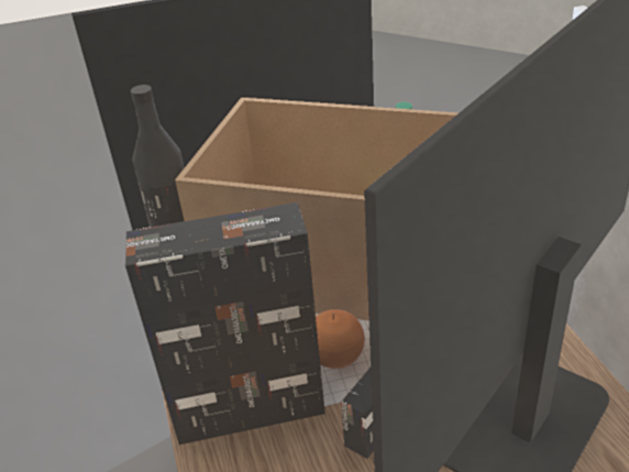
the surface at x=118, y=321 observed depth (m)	2.46
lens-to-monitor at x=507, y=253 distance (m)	0.62
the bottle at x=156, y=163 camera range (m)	1.09
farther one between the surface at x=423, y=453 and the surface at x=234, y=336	surface at x=234, y=336
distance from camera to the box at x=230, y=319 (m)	0.80
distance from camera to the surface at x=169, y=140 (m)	1.11
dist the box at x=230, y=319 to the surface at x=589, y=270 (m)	0.96
